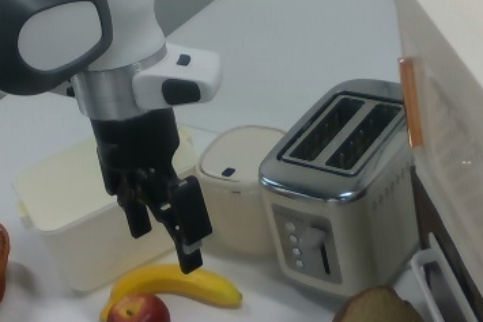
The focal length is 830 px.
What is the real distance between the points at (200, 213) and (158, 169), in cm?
5.5
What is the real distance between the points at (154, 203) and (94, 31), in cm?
18.9
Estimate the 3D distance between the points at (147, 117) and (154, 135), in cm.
1.7
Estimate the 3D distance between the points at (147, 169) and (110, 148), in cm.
3.9
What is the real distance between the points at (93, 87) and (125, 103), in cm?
3.0
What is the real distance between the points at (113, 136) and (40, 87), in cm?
10.6
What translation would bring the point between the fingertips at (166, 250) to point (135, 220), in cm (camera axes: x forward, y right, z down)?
2.2, -3.3, -2.7
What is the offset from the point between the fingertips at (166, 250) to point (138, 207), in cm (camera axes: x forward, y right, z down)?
1.9, -3.0, -4.1
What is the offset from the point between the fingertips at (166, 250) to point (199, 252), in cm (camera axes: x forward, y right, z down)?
-5.0, 3.4, -0.6
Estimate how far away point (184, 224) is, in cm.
72.4
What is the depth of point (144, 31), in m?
0.685
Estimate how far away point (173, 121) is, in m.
0.743
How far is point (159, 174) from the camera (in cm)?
73.6
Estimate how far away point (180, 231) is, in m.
0.751
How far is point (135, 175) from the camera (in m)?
0.769
